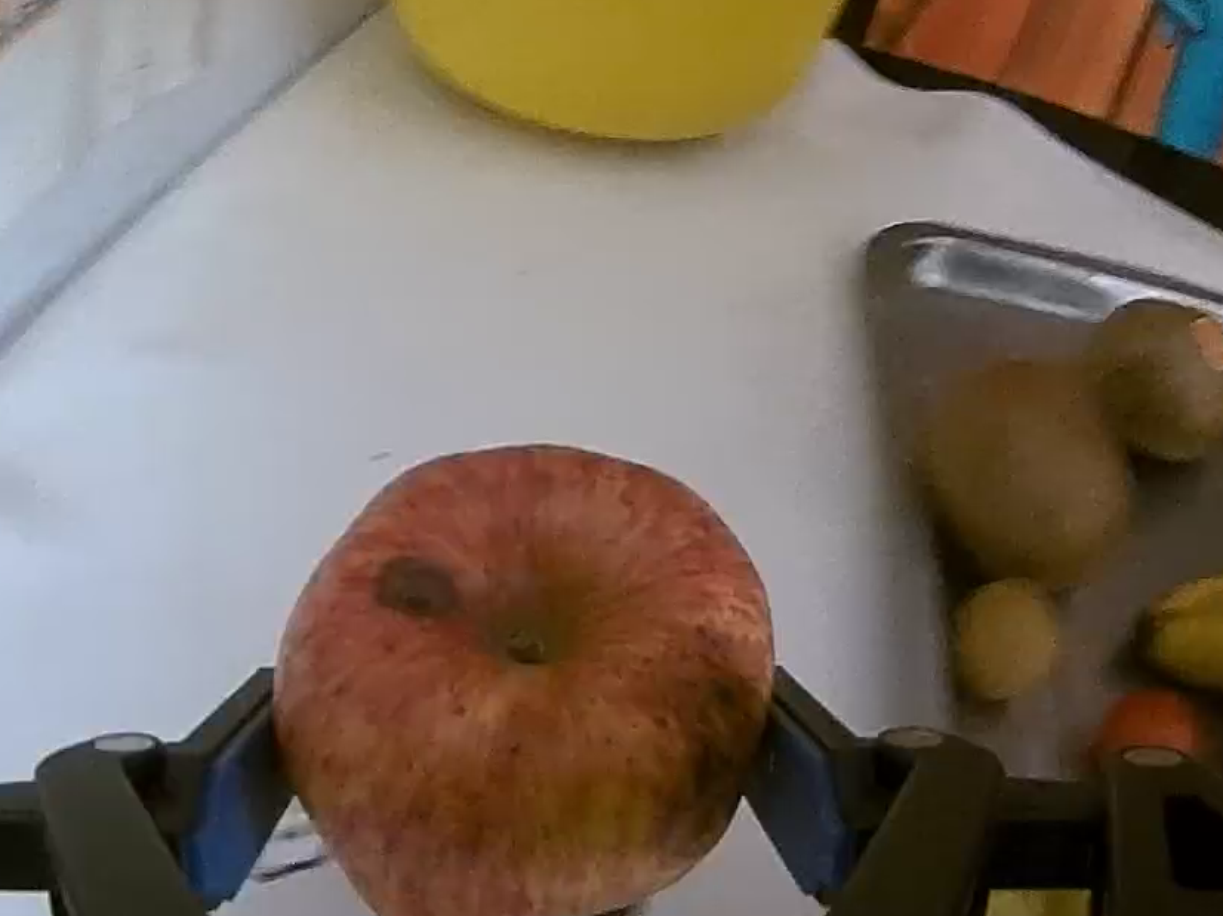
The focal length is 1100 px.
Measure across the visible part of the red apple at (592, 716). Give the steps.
True span ≈ 5.4 cm
Opposite edges: (274, 716), (767, 716)
Span in pixels = 767 − 274 = 493 px
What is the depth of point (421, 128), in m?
0.387
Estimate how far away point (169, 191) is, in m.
0.342
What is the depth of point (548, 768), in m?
0.107
